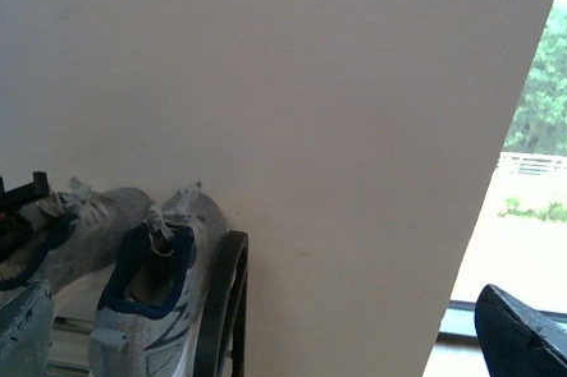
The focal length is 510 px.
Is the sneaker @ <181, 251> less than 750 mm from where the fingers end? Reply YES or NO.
YES
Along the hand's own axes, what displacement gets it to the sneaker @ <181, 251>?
left 45 mm, down 204 mm, forward 279 mm
